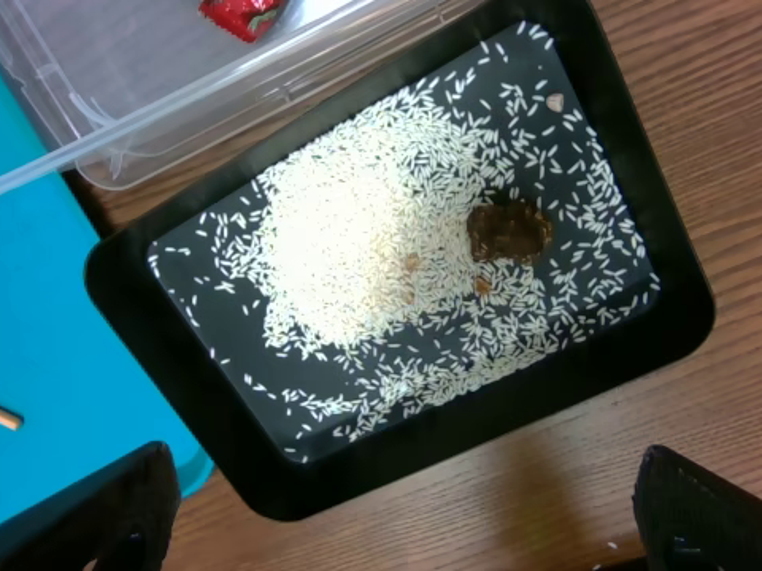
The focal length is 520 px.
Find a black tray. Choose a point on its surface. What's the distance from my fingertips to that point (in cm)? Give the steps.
Where the fingertips would meet: at (402, 472), depth ≈ 9.5 cm
Black tray: at (286, 489), depth ≈ 31.6 cm
Forward = object depth - fingertip depth = 31.6 - 9.5 = 22.1 cm
Right of the fingertips ≈ -7.2 cm
Down from the fingertips ≈ 9.2 cm
Distance = sqrt(forward^2 + right^2 + down^2) = sqrt(22.1^2 + (-7.2)^2 + 9.2^2) = 25.0 cm
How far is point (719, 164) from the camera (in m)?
0.26
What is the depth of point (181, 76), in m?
0.26
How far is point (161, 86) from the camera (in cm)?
26.4
